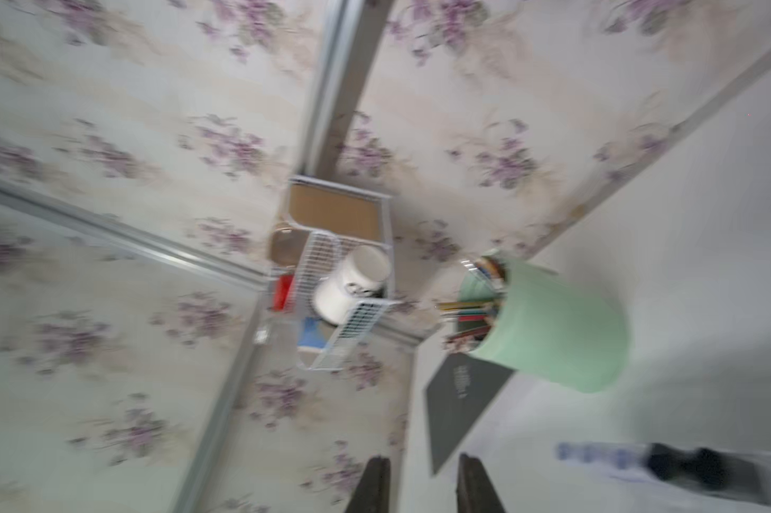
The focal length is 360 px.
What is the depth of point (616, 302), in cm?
40.0
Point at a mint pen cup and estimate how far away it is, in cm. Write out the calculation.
Pixel: (557, 336)
Endpoints: (540, 376), (572, 287)
Size in the image = √((572 − 540)² + (376 − 287)²) = 95 px
Real size ≈ 9.3 cm
Distance from the camera = focal length × real size ÷ size in the image = 360 × 9.3 ÷ 95 = 35.2 cm
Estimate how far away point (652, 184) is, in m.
0.41
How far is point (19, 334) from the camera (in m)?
0.62
